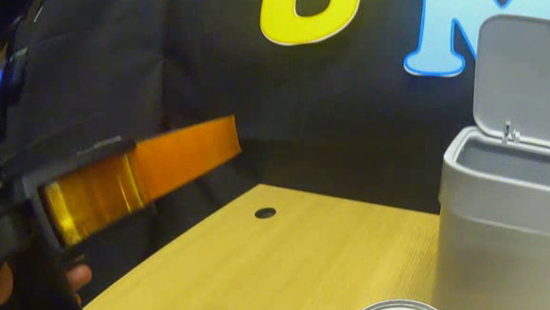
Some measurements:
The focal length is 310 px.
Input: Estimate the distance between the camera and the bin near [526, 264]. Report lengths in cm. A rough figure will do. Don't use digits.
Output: Eighteen centimetres.
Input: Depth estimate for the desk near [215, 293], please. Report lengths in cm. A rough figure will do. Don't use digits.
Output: Forty-nine centimetres.
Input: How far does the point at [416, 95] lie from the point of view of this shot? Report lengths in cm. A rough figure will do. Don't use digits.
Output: Fifty-five centimetres.
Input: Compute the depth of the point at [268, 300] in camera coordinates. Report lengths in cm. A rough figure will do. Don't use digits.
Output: Forty-four centimetres.
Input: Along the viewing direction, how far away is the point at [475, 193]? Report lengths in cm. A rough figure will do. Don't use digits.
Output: Twenty-one centimetres.
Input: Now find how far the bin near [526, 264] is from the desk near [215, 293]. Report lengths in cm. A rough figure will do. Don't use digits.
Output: Forty-nine centimetres.
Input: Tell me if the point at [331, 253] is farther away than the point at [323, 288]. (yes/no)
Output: Yes.
